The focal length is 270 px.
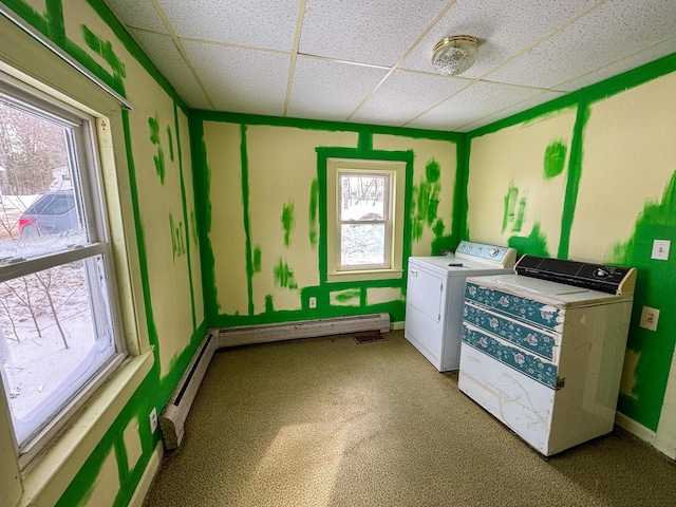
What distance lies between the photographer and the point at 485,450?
1612 millimetres

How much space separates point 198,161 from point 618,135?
3.23 meters

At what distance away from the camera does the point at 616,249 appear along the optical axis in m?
1.76

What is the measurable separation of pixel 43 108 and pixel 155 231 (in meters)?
0.78

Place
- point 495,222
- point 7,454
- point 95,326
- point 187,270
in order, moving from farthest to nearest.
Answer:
point 495,222, point 187,270, point 95,326, point 7,454

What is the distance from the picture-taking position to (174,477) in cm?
143

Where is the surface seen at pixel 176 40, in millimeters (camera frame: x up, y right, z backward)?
(1133, -857, -1414)

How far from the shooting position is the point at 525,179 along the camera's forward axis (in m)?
2.37

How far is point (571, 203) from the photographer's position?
6.57 feet

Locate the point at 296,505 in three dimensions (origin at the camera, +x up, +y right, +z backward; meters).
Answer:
(-1.23, -0.20, -1.30)

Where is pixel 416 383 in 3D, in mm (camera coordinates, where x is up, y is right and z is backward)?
(-1105, 666, -2250)

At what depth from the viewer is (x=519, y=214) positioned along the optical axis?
8.03 feet

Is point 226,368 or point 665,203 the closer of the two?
point 665,203

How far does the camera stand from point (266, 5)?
117 cm

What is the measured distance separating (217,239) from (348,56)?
1.97 metres

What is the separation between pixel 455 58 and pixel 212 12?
1.22 meters

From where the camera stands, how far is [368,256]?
10.4 ft

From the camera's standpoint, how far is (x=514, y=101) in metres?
2.19

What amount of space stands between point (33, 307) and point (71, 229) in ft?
1.11

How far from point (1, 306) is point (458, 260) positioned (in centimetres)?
310

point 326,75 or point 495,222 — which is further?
point 495,222

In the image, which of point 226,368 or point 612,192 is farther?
point 226,368

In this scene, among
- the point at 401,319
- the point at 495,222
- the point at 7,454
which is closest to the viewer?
the point at 7,454
